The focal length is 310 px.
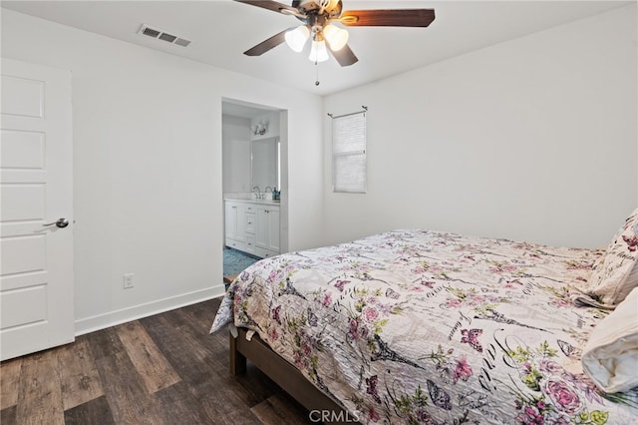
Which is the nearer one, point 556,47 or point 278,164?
point 556,47

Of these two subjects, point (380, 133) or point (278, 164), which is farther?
point (278, 164)

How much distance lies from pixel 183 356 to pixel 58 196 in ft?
5.04

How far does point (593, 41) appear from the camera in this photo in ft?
7.75

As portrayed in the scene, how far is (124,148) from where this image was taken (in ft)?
9.07

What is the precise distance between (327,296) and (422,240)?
137cm

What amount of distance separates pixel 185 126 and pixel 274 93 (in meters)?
1.26

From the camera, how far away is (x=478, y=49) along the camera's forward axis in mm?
2918

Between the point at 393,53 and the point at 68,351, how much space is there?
372cm

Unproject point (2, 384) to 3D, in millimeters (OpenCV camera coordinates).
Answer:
(-1946, 1057, 1892)

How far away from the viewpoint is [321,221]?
4.58m

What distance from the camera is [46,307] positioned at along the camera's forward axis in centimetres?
230

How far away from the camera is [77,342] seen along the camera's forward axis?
2424 millimetres

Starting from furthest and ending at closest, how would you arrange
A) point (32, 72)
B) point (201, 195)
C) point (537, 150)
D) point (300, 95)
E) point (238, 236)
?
point (238, 236), point (300, 95), point (201, 195), point (537, 150), point (32, 72)

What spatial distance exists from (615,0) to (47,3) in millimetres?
4018

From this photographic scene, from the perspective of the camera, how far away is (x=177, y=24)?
246cm

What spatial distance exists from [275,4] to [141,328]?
2691mm

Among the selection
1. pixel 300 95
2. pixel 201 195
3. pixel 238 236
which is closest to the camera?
pixel 201 195

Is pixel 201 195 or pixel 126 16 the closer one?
pixel 126 16

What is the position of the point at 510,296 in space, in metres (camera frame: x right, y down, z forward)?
(0.79, 0.35, 1.26)

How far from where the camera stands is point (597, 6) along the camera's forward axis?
2.23m

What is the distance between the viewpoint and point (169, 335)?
253cm

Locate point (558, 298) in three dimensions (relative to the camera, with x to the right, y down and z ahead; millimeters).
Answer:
(971, 349, 1246)
